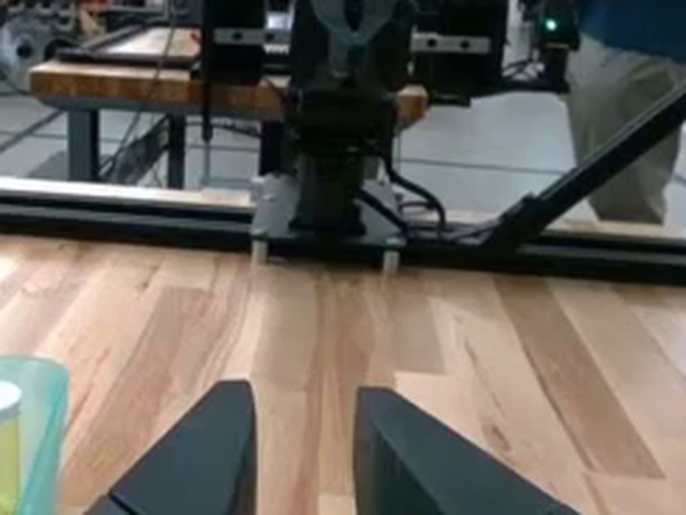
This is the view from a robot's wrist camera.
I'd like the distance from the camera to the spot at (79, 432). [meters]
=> About 0.469 m.
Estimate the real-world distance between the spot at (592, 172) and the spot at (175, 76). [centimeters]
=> About 114.8 cm.
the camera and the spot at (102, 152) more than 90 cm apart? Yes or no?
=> Yes.
